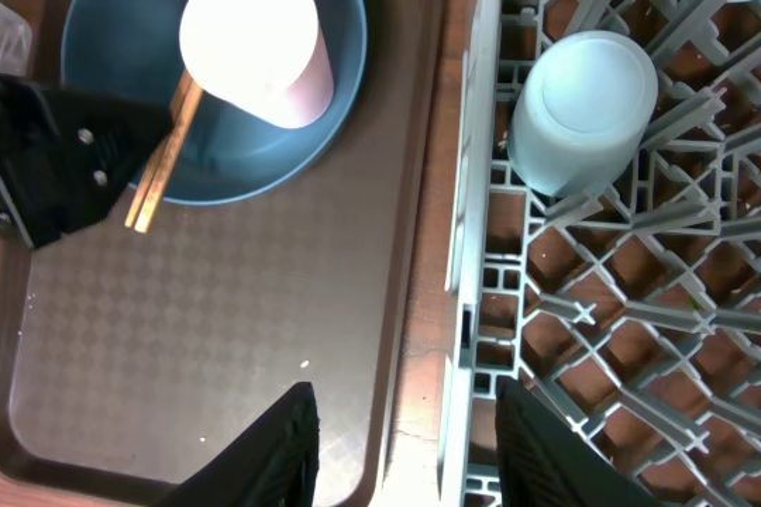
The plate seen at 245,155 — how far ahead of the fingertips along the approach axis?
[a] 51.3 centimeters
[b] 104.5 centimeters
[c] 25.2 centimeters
c
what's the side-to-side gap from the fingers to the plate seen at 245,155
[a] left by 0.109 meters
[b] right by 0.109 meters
a
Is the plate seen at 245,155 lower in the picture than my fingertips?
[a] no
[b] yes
a
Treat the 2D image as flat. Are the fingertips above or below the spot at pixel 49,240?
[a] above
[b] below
b
